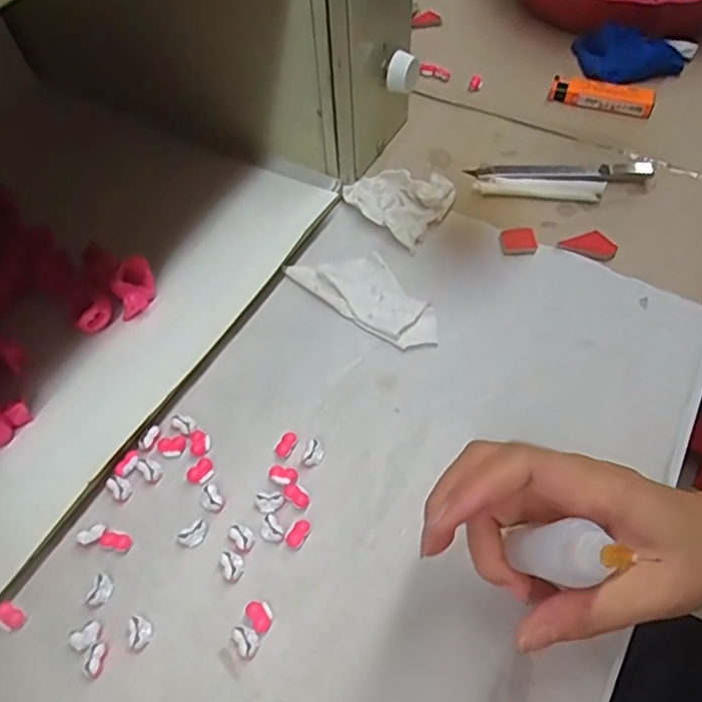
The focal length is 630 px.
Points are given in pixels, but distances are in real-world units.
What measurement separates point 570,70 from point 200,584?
1.581ft

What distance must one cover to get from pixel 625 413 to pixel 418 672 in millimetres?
179

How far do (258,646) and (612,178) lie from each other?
1.251 ft

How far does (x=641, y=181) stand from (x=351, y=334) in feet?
0.804

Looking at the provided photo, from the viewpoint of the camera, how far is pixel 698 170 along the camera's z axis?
46.1cm

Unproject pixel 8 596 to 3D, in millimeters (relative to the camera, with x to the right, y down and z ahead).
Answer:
(-161, 116, 300)

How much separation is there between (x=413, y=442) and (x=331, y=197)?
18.2 centimetres

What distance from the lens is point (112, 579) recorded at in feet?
1.001

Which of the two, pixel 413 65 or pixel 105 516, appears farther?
pixel 413 65

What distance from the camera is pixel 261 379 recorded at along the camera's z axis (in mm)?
371

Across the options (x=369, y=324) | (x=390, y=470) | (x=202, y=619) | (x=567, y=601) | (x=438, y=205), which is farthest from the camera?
(x=438, y=205)

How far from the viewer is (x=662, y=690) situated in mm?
312

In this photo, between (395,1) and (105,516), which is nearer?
(105,516)

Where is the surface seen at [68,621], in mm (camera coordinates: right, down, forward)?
(-130, 125, 293)

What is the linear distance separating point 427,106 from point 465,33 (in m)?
0.117

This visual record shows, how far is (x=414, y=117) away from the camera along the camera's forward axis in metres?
0.498

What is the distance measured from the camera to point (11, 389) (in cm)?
34.4

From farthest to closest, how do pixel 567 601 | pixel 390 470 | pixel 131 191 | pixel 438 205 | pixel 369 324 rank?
pixel 131 191, pixel 438 205, pixel 369 324, pixel 390 470, pixel 567 601

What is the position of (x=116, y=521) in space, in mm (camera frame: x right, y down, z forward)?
(-119, 87, 322)

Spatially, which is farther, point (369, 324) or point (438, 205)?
point (438, 205)

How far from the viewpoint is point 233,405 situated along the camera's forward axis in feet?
1.178

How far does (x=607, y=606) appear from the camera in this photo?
0.717 ft

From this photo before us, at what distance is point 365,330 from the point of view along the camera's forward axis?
38.6 cm
